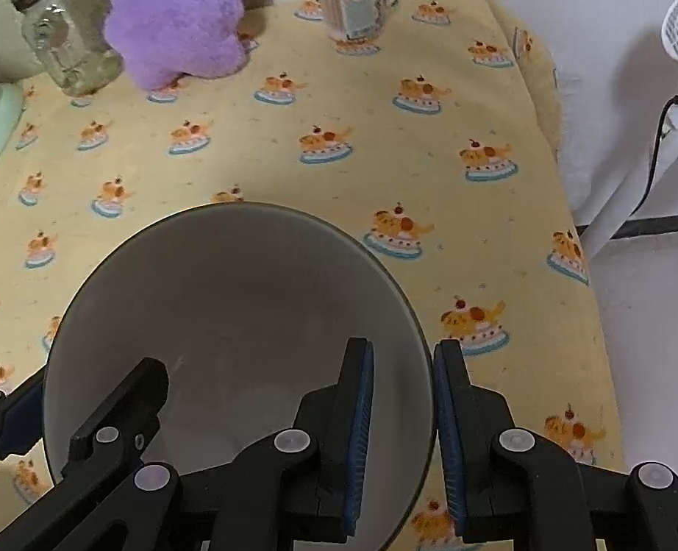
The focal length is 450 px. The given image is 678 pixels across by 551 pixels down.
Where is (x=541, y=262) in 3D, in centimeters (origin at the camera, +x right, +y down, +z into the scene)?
(12.5, -0.6, 26.1)

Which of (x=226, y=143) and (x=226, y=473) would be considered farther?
(x=226, y=143)

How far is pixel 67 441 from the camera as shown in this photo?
12.5 cm

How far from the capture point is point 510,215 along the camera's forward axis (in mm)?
276

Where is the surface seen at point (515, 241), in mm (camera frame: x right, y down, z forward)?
(110, -20, 269)

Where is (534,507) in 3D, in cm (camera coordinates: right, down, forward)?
(3.0, 3.8, 6.0)

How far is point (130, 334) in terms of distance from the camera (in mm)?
149

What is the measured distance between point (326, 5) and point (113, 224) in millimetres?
251

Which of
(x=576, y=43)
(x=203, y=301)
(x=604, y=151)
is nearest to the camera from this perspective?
(x=203, y=301)

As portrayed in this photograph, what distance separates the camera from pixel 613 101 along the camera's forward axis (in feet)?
1.75

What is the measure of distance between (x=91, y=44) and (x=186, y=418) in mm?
384

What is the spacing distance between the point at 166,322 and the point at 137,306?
0.040ft

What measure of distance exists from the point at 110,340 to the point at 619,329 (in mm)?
1061

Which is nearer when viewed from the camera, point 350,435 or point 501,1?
point 350,435

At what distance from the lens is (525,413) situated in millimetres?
230

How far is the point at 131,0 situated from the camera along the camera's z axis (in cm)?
29.5

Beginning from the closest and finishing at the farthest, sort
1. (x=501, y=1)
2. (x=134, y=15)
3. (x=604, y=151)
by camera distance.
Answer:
(x=134, y=15)
(x=501, y=1)
(x=604, y=151)

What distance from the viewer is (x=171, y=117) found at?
1.182ft

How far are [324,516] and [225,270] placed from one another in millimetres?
98

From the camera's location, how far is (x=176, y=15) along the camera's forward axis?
0.30m

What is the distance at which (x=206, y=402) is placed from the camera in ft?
0.53

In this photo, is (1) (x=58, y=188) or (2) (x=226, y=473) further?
(1) (x=58, y=188)

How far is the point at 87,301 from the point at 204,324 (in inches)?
1.71
